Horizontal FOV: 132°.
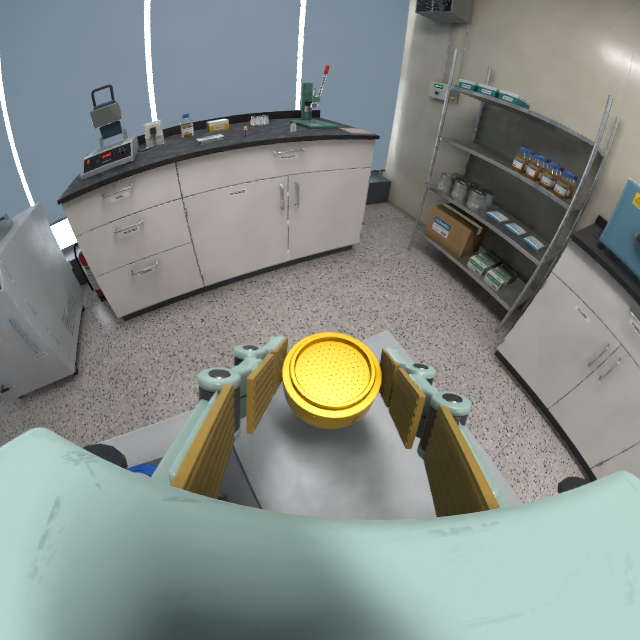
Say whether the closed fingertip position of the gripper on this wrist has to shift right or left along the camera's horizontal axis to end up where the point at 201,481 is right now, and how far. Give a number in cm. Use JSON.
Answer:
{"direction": "left", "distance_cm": 4.3}

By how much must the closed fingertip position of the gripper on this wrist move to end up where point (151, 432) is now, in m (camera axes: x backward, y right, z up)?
(-0.035, -0.181, -0.077)

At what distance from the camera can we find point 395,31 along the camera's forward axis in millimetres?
1309

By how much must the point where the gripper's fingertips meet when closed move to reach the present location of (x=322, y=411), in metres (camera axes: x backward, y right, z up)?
(0.012, -0.008, -0.026)

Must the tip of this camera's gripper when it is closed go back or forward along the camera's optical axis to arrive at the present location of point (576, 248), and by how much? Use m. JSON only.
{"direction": "forward", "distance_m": 0.545}

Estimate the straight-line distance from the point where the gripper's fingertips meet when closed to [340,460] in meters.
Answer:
0.100

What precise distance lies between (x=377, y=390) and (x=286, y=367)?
7.0 centimetres

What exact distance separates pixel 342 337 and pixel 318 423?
71mm

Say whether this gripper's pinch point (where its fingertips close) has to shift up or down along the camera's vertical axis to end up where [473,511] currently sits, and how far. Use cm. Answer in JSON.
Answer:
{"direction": "down", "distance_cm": 1.7}

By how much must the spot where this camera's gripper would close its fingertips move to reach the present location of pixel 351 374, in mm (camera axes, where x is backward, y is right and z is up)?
(-10, 14, -4)

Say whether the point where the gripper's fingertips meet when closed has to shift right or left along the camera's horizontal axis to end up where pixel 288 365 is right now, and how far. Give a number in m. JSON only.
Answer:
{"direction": "left", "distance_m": 0.033}

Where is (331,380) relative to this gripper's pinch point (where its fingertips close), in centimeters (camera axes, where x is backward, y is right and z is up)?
(-0.5, -0.1, -0.7)

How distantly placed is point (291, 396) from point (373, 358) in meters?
0.072

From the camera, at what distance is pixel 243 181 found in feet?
3.802

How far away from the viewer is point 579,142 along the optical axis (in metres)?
0.775

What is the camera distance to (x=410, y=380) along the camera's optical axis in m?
0.146

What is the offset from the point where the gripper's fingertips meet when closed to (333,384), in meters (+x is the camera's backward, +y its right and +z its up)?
(-0.003, 0.000, -0.010)

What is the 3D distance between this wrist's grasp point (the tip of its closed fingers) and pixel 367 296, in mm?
1471

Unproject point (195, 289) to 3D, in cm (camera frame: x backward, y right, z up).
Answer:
(-144.5, -69.7, 17.1)

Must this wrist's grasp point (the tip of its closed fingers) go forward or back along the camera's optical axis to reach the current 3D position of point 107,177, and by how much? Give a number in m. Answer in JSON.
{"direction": "forward", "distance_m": 0.596}
